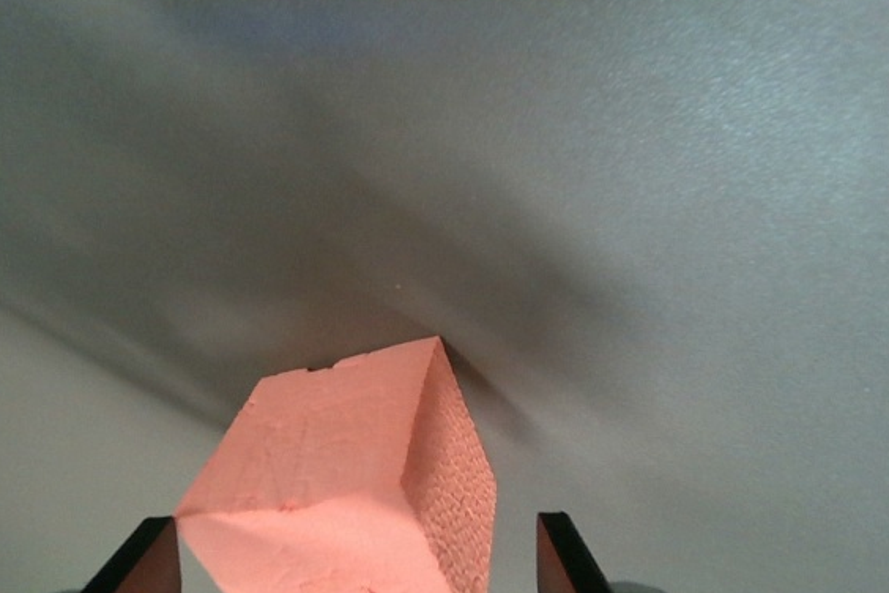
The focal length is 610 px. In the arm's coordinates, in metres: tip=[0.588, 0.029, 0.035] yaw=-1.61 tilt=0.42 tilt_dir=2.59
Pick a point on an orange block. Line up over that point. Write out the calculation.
Orange block: at (349, 533)
Spot straight below the gripper: (359, 529)
Gap right in the picture ≈ 0.004 m
Gap up in the picture ≈ 0.023 m
Picture right, in the arm's axes = (cos(yaw), sin(yaw)) = (cos(-1.61), sin(-1.61)) = (-0.039, -0.999)
Picture up, in the arm's axes = (-sin(yaw), cos(yaw)) = (0.999, -0.039)
Move = gap right × picture right + gap up × picture up = 0.004 × (-0.039, -0.999) + 0.023 × (0.999, -0.039) = (0.023, -0.005) m
Target = tip + move = (0.588, 0.029) + (0.023, -0.005) = (0.611, 0.024) m
Length of the move = √(0.023² + (-0.005)²) = 0.024 m
Lined up before moving (within 0.02 m)? 0.024 ≥ 0.02, so no
